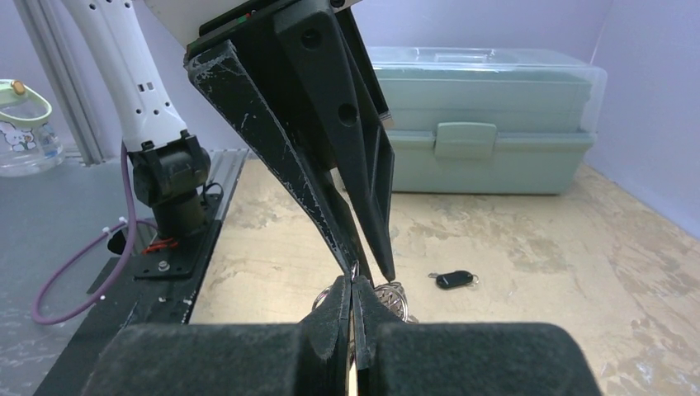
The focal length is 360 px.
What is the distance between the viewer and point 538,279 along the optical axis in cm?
45.6

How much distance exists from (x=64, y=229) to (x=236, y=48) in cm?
56.2

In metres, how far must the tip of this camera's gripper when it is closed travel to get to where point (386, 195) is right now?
0.06

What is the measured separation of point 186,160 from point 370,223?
1.209 ft

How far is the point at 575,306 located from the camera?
1.368 ft

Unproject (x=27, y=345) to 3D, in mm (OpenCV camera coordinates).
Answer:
(-338, 146, 364)

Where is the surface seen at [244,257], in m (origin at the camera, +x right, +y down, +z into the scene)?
(-0.154, 0.075, 0.492)

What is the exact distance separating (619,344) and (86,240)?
0.69m

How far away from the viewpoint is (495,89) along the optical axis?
52.9 cm

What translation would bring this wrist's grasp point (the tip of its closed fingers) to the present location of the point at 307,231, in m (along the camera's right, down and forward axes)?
(-0.072, 0.017, 0.393)

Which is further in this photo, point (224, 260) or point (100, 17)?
point (224, 260)

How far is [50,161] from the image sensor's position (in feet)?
2.29

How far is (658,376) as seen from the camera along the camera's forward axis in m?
0.34

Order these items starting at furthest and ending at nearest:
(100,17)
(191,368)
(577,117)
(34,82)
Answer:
(34,82) > (577,117) > (100,17) > (191,368)

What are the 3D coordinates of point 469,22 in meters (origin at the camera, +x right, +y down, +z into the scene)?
(0.220, -0.352, 0.696)

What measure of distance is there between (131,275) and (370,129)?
414mm

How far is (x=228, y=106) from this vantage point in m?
0.14

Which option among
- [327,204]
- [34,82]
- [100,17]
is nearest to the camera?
[327,204]

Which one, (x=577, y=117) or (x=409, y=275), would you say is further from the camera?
(x=577, y=117)

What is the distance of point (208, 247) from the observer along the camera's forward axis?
50.0 cm

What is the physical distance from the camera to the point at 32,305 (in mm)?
406

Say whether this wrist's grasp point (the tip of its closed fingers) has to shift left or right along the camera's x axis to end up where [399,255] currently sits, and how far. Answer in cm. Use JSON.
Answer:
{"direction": "right", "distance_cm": 6.0}

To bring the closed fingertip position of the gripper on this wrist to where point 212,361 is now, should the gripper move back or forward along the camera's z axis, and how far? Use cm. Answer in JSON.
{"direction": "back", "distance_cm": 11.6}

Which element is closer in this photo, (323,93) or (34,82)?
(323,93)

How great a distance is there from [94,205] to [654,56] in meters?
0.99

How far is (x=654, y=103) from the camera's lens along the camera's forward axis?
62.1 cm

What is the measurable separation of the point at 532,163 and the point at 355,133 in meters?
0.52
